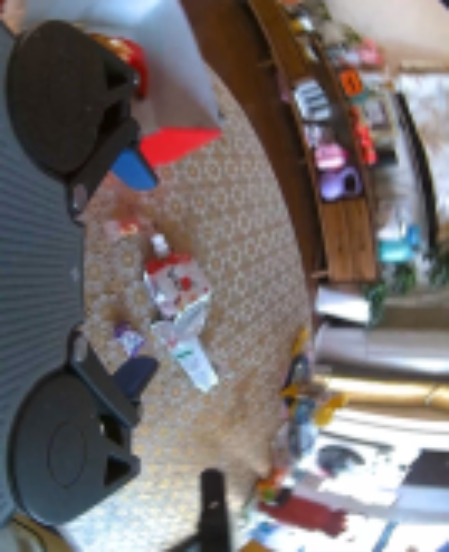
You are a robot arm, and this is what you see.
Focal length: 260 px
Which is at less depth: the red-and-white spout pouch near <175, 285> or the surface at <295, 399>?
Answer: The red-and-white spout pouch near <175, 285>
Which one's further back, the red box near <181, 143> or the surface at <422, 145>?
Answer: The surface at <422, 145>
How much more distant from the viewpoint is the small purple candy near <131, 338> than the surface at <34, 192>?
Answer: About 0.238 m
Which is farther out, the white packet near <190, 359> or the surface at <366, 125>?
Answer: The surface at <366, 125>
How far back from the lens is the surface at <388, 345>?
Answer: About 1.369 m
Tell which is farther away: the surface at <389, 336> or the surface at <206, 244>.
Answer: The surface at <389, 336>
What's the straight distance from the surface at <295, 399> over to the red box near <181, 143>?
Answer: About 0.596 m
